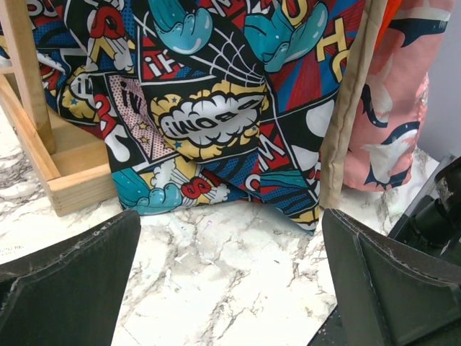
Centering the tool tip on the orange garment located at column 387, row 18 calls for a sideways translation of 17.9 cm to the right.
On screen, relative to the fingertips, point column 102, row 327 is lower.
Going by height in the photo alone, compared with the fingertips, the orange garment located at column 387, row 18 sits higher.
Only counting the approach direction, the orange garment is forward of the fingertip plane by 30.5 cm.
